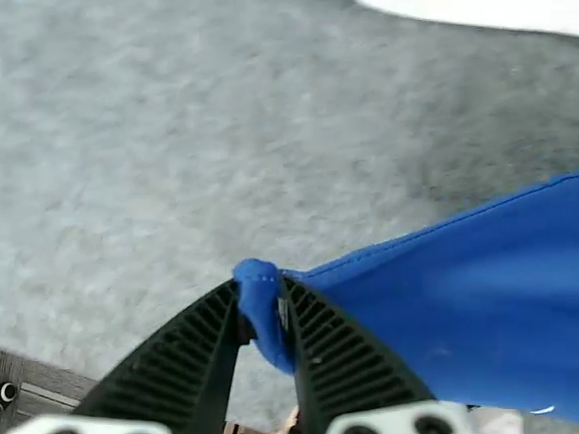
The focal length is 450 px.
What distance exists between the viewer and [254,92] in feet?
0.72

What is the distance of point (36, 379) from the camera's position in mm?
1281

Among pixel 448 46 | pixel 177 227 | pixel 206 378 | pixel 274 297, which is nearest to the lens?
pixel 206 378

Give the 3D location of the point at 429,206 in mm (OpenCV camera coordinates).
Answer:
(72, -6, 234)

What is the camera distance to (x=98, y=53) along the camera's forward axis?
0.709 feet

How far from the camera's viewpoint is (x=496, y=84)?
0.696 feet

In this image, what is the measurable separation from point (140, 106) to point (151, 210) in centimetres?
5.5

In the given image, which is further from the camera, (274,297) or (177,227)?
(177,227)

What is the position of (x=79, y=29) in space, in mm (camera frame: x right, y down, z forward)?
(-99, -89, 213)

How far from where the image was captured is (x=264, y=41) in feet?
0.69

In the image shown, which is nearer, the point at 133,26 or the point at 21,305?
the point at 133,26

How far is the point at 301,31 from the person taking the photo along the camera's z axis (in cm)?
20.8

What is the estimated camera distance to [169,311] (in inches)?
10.46

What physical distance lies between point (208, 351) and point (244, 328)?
21mm

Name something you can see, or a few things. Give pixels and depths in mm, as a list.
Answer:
- blue shirt (263, 294): 120 mm

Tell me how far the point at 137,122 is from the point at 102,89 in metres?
0.02

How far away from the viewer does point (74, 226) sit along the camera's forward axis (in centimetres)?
25.0

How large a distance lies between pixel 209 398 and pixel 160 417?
13 mm
